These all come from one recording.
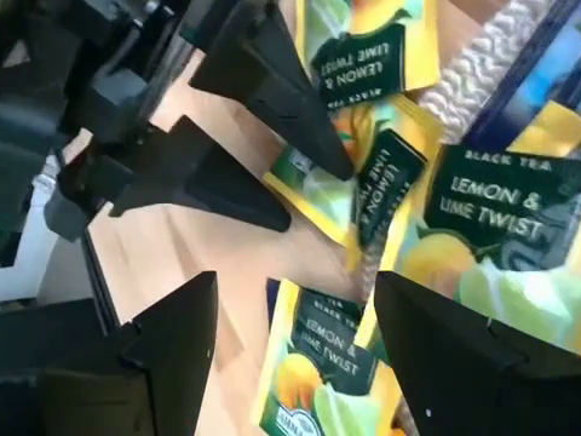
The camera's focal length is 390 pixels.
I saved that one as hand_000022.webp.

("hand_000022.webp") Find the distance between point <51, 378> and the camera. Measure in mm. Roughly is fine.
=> 34mm.
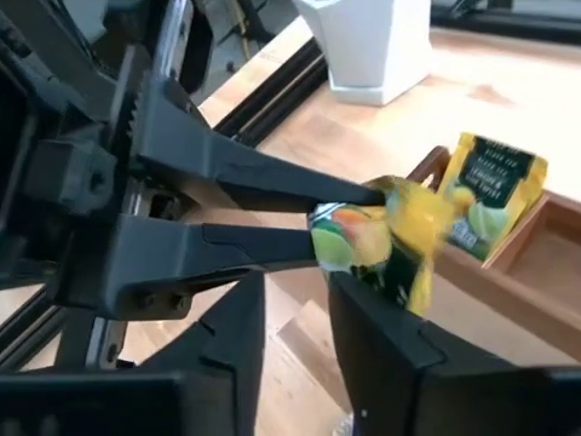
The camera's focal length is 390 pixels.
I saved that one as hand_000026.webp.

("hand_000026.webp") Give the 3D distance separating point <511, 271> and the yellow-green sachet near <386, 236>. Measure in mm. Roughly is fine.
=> 243mm.
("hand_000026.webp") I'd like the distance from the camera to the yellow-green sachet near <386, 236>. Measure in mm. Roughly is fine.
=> 104mm.
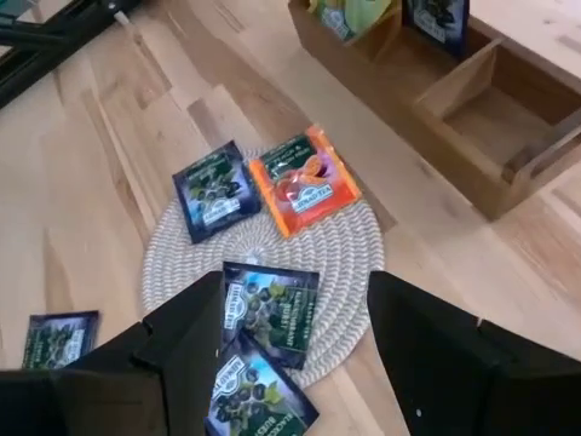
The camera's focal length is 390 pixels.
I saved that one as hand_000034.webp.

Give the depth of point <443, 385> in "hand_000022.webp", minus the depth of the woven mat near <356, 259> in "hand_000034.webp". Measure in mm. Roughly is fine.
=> -202mm.
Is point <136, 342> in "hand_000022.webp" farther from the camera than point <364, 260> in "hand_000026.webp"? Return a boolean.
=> False
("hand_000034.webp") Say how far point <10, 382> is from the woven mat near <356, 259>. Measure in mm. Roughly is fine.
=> 255mm.
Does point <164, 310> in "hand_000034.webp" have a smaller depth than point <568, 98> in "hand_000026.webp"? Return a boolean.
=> True
